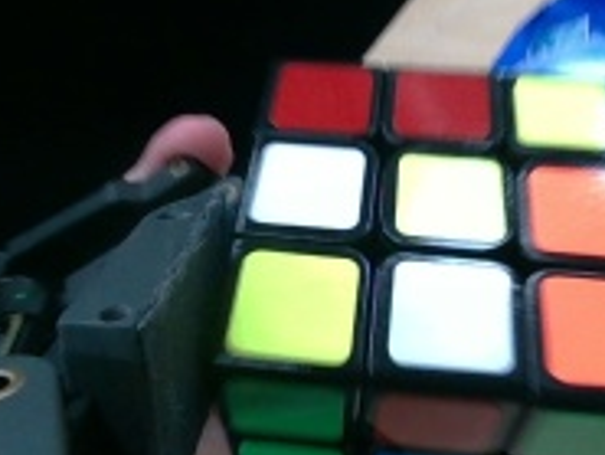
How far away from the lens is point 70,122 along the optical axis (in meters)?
0.961

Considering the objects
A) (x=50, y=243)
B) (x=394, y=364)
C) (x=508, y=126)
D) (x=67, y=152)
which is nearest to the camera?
(x=394, y=364)

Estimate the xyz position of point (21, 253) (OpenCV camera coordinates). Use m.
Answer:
(-0.066, 0.006, 0.177)

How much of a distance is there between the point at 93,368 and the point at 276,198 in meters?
0.033

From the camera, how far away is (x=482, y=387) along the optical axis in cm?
7.7

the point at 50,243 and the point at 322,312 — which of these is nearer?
the point at 322,312

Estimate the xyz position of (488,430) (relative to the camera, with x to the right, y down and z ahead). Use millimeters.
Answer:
(22, 23, 81)

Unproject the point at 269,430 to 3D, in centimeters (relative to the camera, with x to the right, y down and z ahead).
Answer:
(-0.4, 2.4, 8.7)

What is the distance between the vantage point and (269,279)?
84mm

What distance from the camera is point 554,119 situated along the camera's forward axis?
100 millimetres

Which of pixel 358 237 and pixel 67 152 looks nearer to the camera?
pixel 358 237

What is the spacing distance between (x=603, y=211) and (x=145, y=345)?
60 millimetres

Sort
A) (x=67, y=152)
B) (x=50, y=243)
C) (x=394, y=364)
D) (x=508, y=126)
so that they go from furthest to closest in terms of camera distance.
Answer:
(x=67, y=152) → (x=50, y=243) → (x=508, y=126) → (x=394, y=364)

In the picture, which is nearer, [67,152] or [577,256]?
[577,256]

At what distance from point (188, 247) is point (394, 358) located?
0.026m

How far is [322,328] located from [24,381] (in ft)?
0.099

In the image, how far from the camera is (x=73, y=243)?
0.581 feet

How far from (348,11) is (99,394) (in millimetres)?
1113

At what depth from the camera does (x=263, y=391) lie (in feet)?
0.265

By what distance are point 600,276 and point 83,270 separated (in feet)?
0.420

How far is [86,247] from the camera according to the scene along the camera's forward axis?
0.178 meters

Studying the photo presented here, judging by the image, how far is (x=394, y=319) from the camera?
0.081m

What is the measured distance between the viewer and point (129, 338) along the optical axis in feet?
0.216
